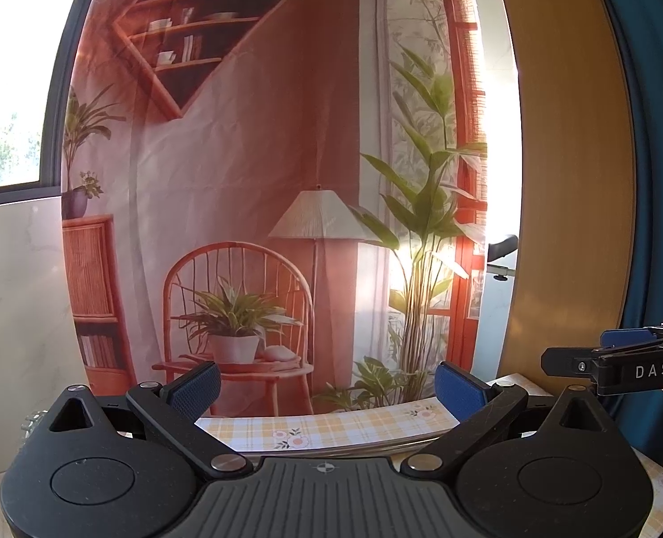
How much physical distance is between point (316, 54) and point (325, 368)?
85.9 cm

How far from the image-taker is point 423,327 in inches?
35.98

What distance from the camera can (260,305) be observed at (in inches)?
33.49

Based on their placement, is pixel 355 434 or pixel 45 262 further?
pixel 45 262

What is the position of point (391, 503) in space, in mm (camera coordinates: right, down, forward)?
(11, 41, 47)

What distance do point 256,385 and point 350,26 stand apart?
3.396 ft

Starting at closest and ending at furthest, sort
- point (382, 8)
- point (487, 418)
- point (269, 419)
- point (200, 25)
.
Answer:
point (487, 418), point (269, 419), point (200, 25), point (382, 8)

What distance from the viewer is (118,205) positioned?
2.437 feet

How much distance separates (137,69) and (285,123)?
18.30 inches

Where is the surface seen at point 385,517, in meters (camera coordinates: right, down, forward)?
(0.009, 0.041, 0.044)

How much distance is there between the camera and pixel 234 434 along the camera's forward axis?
1.795 feet

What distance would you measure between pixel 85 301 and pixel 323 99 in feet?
2.82

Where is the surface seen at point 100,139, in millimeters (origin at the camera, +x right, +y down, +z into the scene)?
(-626, -363, 700)

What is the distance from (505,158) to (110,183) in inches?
44.25

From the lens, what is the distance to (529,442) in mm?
59

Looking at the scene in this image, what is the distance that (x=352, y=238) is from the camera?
846 millimetres

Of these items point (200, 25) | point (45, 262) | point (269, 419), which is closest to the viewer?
point (269, 419)

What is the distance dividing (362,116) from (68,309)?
1.14 metres

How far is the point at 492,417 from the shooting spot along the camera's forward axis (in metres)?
0.07

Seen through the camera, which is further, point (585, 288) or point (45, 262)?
point (45, 262)

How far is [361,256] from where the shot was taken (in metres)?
0.86

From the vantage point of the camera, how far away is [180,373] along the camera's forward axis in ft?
2.81

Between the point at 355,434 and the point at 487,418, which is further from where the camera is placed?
the point at 355,434
